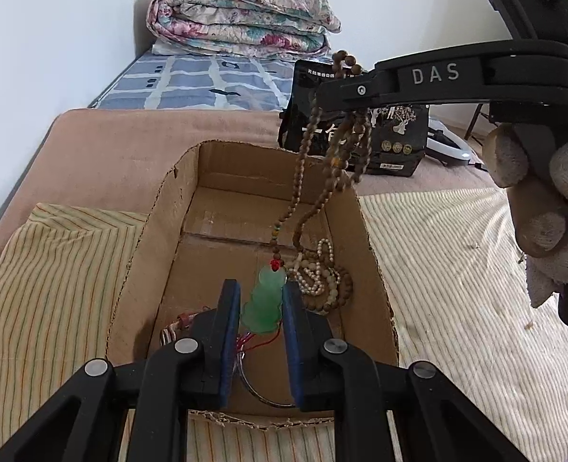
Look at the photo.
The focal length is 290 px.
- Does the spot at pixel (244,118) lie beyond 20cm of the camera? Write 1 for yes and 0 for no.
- 1
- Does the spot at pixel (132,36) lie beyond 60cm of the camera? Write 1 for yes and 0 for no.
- 1
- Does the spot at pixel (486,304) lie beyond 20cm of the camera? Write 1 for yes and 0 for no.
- 1
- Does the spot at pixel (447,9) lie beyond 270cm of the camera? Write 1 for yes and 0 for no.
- 0
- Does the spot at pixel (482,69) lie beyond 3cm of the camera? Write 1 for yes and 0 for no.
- 1
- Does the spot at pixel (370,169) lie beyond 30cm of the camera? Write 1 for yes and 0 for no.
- 1
